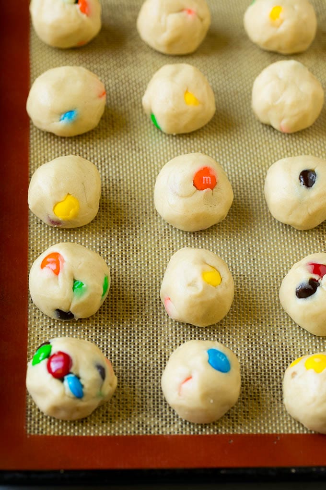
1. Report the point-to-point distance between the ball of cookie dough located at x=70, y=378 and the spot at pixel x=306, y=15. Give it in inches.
10
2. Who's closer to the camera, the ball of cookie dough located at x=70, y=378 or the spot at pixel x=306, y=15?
ball of cookie dough located at x=70, y=378
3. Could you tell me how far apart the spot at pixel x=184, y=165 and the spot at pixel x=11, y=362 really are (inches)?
5
